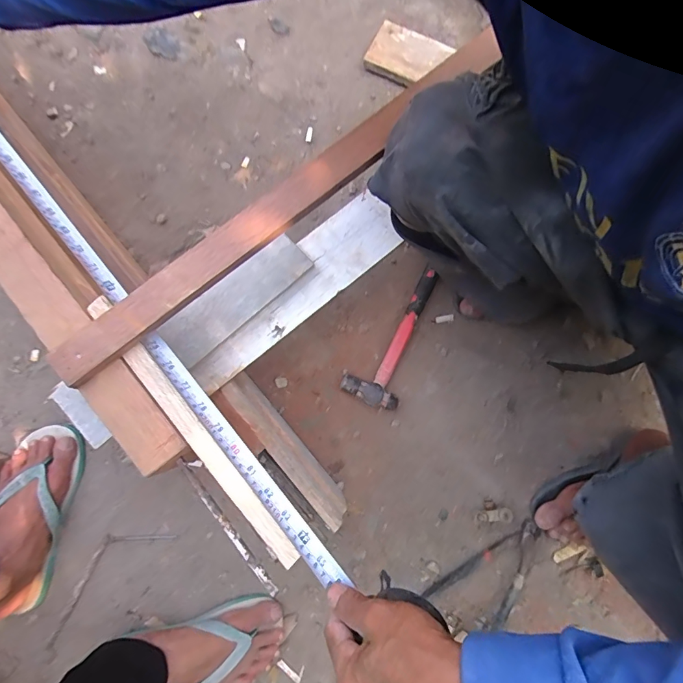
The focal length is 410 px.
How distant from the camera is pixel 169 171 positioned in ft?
2.348

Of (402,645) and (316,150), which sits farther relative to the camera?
(316,150)

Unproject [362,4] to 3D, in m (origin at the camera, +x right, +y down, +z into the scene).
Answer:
(0.039, -0.620, 0.761)

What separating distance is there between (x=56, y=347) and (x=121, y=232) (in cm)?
39.2

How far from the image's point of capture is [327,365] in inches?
26.95

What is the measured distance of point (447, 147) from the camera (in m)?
0.327

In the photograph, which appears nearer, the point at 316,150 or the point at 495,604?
the point at 495,604

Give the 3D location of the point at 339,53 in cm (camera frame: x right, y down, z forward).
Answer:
(-0.4, -52.5, 75.4)

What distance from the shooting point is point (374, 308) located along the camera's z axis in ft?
2.307

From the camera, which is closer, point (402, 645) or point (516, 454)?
point (402, 645)

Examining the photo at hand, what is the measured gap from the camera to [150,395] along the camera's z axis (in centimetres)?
38.0

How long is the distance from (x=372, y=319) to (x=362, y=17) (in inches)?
22.18

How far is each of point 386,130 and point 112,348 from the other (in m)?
0.326

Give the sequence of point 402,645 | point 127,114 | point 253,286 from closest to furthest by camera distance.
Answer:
point 402,645 < point 253,286 < point 127,114

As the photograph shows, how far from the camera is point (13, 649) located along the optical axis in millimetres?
589

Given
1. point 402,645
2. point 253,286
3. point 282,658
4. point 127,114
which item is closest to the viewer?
point 402,645

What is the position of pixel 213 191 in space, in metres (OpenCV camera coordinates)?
(-0.223, -0.261, 0.718)

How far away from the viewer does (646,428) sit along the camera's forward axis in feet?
2.209

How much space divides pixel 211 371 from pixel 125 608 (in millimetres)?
395

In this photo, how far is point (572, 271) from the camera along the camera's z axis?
39.6 centimetres

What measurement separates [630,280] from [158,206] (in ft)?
2.252

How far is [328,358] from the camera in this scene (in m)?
0.687

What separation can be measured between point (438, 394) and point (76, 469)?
577 mm
